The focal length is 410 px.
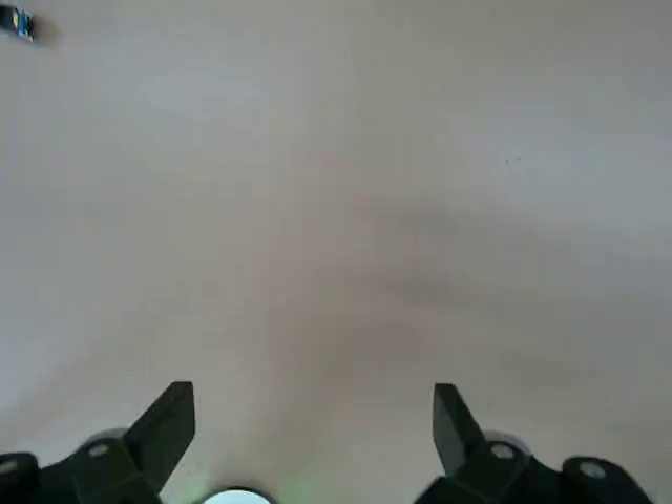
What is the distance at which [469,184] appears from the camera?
582mm

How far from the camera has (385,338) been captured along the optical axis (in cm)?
63.8

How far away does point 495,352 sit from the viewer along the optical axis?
0.65 m

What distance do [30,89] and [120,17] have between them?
6.08 inches

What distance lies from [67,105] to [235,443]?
22.27 inches

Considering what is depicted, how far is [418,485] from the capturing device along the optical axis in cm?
70.9

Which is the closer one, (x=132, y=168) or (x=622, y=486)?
(x=622, y=486)

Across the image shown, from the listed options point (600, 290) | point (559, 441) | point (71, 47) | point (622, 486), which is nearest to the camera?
point (622, 486)

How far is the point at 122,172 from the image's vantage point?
1.850ft

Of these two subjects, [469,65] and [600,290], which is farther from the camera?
[600,290]

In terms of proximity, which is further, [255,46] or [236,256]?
[236,256]

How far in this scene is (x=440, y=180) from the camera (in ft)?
1.90

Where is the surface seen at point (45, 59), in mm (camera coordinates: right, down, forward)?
(-380, -258, 526)

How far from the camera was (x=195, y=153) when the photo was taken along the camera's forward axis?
0.56m

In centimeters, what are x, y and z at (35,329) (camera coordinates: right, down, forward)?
(-46.3, 10.9, 61.7)

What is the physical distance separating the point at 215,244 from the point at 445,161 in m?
0.35

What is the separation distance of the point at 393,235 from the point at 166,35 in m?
0.40

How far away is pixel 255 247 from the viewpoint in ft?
1.95

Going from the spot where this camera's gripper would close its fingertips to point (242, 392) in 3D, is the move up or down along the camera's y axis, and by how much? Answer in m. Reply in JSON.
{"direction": "down", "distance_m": 0.165}

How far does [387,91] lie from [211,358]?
474mm

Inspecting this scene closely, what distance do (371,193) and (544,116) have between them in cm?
26.3

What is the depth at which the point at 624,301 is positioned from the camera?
635 mm

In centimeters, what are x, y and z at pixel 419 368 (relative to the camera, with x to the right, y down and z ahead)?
(13.1, 17.7, 65.3)

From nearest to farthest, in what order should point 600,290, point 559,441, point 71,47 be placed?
1. point 71,47
2. point 600,290
3. point 559,441

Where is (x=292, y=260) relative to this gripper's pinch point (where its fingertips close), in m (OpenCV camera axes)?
(-0.059, -0.046, 0.446)

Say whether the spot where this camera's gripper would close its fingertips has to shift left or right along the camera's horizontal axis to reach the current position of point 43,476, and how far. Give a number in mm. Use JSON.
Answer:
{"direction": "left", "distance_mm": 61}

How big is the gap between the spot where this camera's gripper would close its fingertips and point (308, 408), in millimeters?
547
